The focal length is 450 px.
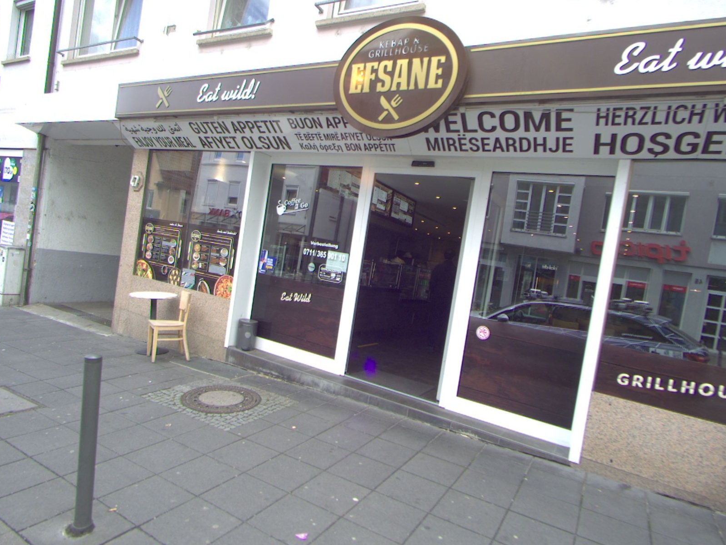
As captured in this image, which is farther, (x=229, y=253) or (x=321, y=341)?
(x=229, y=253)

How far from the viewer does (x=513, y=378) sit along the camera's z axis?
4281mm

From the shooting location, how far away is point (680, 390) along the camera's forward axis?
345 cm

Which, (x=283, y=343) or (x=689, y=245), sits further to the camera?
(x=689, y=245)

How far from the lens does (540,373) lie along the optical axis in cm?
418

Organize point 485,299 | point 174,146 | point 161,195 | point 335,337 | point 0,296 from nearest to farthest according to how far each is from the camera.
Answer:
point 335,337 < point 485,299 < point 174,146 < point 161,195 < point 0,296

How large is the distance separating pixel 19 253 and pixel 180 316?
4.76 metres

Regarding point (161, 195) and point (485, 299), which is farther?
point (161, 195)

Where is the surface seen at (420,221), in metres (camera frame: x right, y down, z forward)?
(1.38, -1.17, 10.82)

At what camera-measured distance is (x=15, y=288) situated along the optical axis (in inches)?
325

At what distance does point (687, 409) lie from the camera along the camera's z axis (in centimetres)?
342

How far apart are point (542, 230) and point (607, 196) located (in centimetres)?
418

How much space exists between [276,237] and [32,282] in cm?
551

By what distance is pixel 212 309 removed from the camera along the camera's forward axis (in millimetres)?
5868

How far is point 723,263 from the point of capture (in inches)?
407

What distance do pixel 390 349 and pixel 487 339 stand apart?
2900 mm

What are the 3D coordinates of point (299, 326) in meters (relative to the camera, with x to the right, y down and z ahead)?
(-0.80, 0.65, 5.53)

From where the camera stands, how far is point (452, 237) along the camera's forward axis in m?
13.8

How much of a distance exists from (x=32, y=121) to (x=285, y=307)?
579cm

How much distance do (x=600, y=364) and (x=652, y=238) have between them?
5.91 metres

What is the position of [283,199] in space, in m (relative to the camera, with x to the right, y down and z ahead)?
(-1.12, -0.98, 6.28)

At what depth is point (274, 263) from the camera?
19.0ft

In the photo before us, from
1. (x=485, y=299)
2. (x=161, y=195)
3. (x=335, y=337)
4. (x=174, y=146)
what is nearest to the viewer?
(x=335, y=337)
